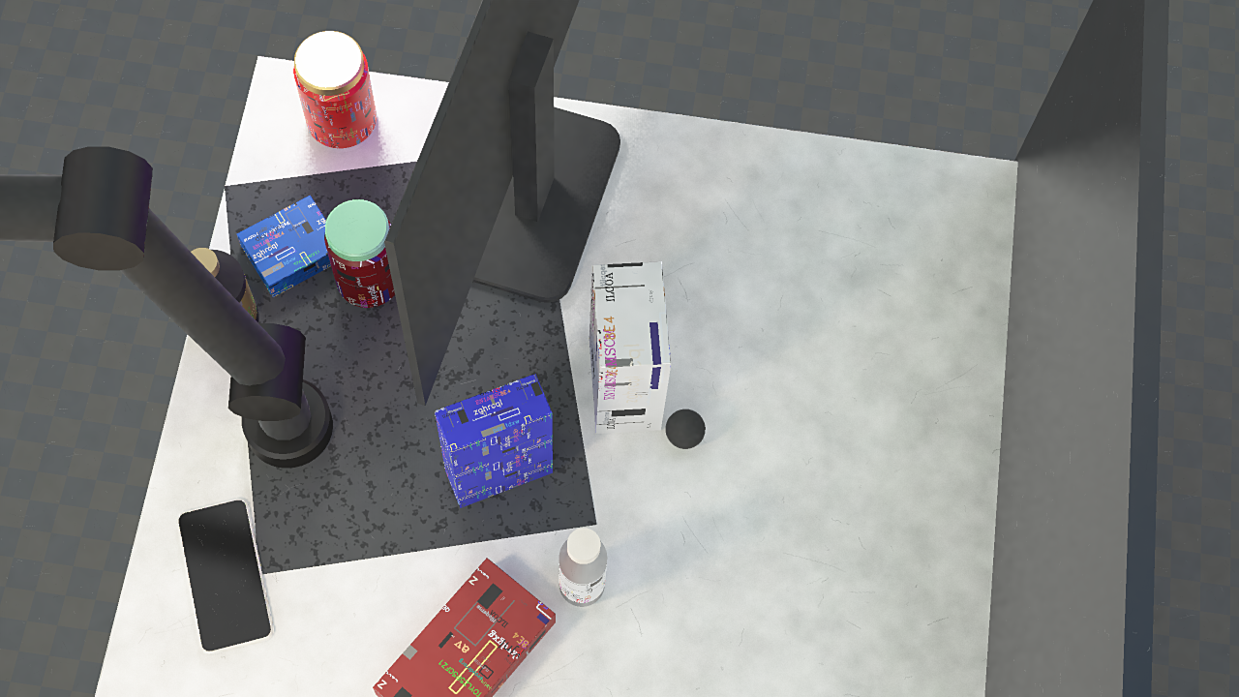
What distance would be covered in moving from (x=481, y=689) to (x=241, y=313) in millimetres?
417

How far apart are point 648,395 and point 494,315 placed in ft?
0.72

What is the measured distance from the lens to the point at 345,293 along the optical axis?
5.943 ft

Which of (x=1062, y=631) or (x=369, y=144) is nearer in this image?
(x=1062, y=631)

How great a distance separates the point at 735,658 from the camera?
170.6 cm

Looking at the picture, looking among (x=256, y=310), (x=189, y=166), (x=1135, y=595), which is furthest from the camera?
(x=189, y=166)

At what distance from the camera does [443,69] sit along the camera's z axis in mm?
2673

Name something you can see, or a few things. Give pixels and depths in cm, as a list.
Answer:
- box (470,640): 166.8 cm
- monitor (476,172): 160.7 cm

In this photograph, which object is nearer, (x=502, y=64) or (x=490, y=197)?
(x=502, y=64)

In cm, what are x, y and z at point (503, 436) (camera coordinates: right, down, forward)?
(-10.5, 7.9, 161.7)

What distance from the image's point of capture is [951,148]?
2.65 metres

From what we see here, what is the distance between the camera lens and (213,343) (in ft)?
4.96

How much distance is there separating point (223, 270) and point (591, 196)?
15.62 inches

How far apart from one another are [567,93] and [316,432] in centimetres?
105.4

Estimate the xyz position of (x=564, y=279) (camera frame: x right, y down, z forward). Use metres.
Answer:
(-0.056, -0.071, 1.841)

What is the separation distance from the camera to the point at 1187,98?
2694 millimetres

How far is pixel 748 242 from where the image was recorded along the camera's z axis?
1.88m

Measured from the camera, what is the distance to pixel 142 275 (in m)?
1.39
